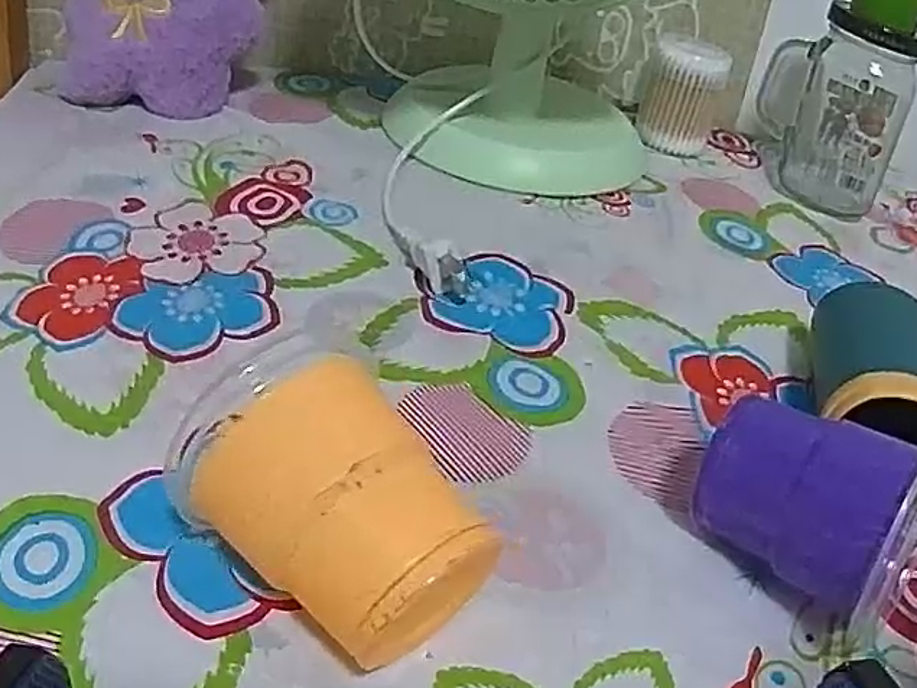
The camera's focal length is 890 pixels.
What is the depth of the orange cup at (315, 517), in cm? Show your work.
Actual span ≈ 6.0 cm
Endpoints: (259, 574), (409, 424)
Span in the image = √((409 − 259)² + (574 − 424)²) = 212 px
Distance = focal length × actual span ÷ span in the image = 890 × 6.0 ÷ 212 = 25.2 cm
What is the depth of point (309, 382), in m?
0.247
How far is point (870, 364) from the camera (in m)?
0.332
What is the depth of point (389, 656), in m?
0.251
